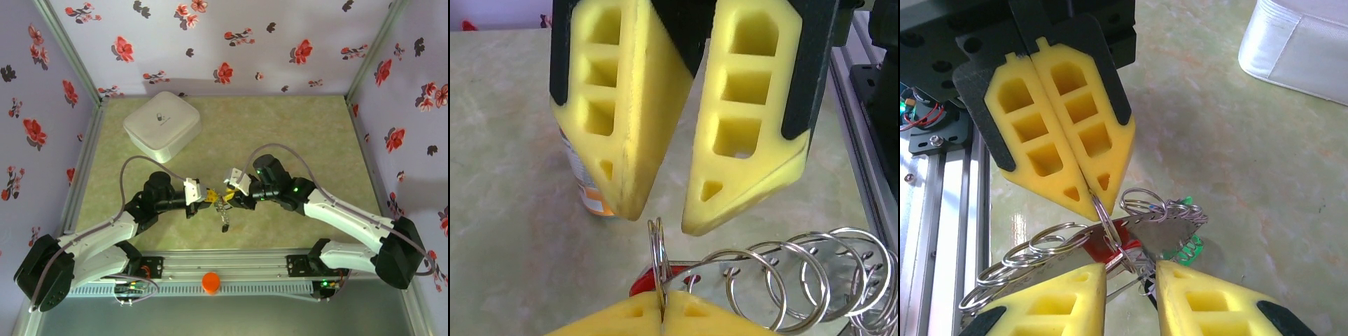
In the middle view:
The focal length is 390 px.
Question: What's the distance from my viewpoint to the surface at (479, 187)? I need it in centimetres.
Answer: 38.0 centimetres

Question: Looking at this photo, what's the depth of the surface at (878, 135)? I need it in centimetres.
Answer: 38.2 centimetres

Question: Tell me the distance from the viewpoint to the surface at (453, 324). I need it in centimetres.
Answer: 27.2 centimetres

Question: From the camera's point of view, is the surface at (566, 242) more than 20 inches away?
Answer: no

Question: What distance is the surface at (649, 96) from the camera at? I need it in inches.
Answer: 4.4 inches

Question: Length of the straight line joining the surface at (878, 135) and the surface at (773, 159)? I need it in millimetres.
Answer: 340 millimetres

